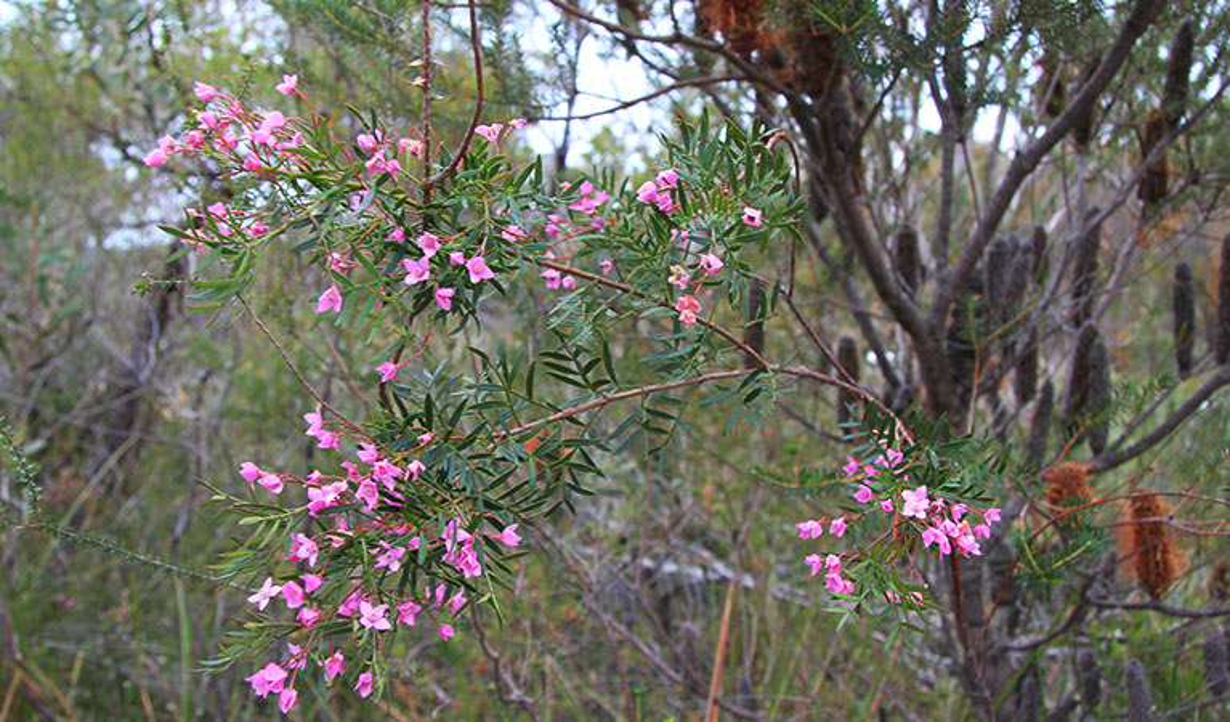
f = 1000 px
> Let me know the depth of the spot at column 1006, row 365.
128.9cm
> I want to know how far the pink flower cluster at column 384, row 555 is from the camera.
67.4cm
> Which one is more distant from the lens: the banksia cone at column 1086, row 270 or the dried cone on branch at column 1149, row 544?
the banksia cone
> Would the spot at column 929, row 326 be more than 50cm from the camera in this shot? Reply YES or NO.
YES
